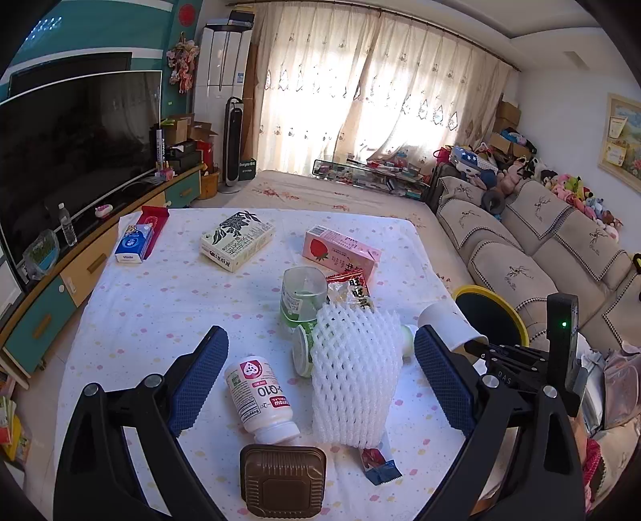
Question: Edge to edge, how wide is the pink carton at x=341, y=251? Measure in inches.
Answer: 2.4 inches

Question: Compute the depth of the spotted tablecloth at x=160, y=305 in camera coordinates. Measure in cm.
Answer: 29.0 centimeters

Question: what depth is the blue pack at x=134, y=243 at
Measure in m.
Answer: 0.336 meters

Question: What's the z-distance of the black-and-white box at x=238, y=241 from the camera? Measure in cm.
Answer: 38.1 centimeters

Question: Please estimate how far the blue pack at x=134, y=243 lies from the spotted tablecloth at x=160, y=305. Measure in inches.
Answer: 5.5 inches

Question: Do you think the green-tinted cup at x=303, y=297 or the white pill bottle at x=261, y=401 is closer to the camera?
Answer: the white pill bottle

